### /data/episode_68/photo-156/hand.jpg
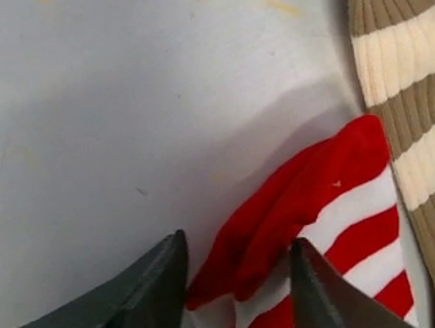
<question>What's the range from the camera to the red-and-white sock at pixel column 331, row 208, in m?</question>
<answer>0.169</answer>
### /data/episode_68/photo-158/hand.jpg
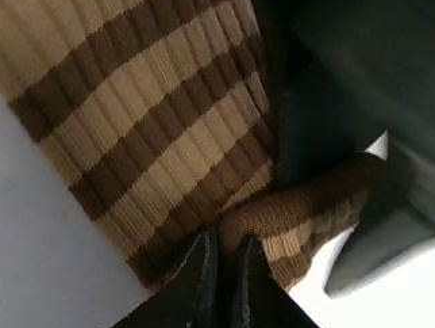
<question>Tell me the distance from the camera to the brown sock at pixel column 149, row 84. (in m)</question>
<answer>0.146</answer>
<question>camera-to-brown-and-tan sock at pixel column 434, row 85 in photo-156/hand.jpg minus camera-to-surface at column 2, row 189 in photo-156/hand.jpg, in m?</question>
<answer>0.058</answer>
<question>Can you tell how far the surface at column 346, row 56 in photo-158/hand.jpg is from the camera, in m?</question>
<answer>0.111</answer>
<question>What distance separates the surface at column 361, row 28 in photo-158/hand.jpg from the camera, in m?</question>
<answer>0.107</answer>
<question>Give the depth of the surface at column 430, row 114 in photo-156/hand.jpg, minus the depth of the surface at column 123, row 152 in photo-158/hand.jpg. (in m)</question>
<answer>0.050</answer>
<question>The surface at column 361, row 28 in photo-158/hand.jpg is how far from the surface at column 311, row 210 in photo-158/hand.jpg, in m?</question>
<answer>0.063</answer>
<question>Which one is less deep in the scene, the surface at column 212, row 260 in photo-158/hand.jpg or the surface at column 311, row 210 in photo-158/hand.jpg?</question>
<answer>surface at column 212, row 260 in photo-158/hand.jpg</answer>
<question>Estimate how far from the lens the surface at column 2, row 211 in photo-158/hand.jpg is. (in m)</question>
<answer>0.124</answer>
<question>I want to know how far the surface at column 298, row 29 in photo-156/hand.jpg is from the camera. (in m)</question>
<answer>0.167</answer>
